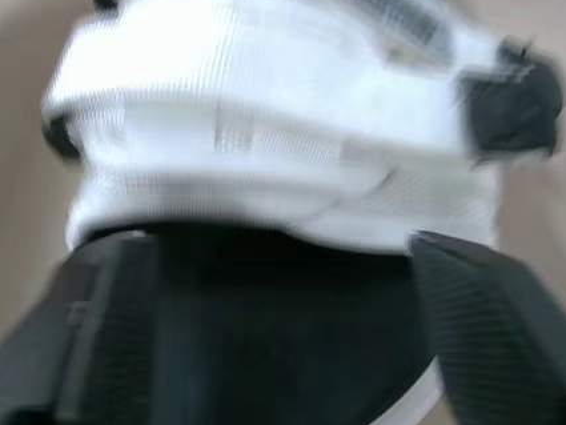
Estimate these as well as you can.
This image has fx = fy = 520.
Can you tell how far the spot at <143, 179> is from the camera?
About 11.7cm
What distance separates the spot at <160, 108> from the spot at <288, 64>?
About 2.9cm
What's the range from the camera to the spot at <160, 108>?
About 10.9cm
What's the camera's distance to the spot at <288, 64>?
About 11.4cm
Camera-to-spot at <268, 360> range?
About 12.2cm
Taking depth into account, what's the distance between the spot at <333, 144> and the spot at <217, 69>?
About 3.1cm
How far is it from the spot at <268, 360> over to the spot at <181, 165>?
About 4.9cm
